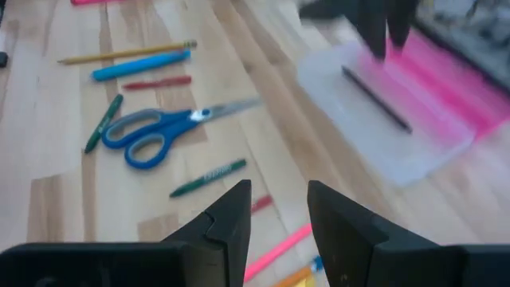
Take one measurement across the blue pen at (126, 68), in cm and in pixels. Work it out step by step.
Physical size ≈ 13.3 cm
Opposite edges: (93, 77), (189, 53)
Size in pixels = √((189 - 93)² + (77 - 53)²) = 99 px
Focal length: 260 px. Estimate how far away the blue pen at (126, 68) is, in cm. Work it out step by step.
Distance = focal length · physical size / size in pixels = 260 · 13.3 / 99 = 34.9 cm
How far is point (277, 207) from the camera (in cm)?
26.8
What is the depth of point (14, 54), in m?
0.345
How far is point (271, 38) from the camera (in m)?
0.450
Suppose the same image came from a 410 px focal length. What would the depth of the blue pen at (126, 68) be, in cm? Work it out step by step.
Distance = focal length · physical size / size in pixels = 410 · 13.3 / 99 = 55.1 cm
